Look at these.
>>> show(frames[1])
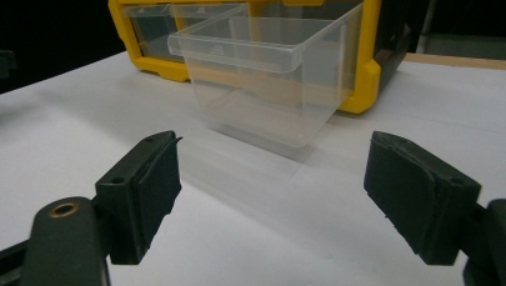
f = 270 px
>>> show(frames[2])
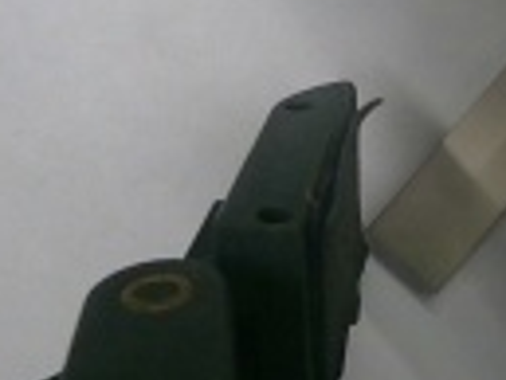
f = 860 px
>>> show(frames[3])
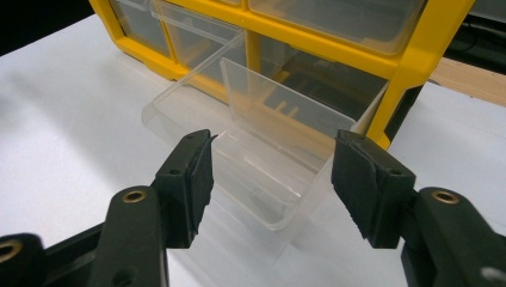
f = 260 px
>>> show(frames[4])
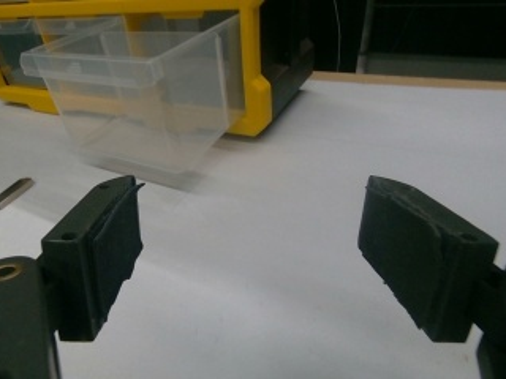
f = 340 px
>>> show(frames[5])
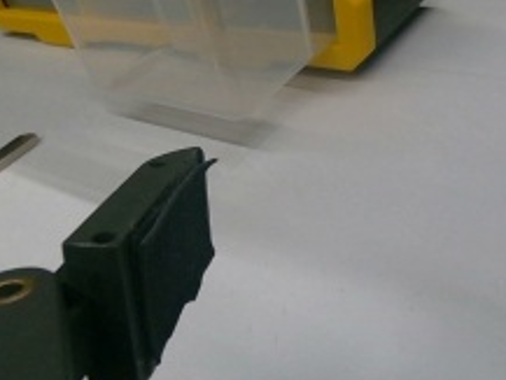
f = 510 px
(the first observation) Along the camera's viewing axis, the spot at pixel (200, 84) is 238 mm out.
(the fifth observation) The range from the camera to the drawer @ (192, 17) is 223 mm.
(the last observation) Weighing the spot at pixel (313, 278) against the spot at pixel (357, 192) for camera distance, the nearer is the spot at pixel (313, 278).
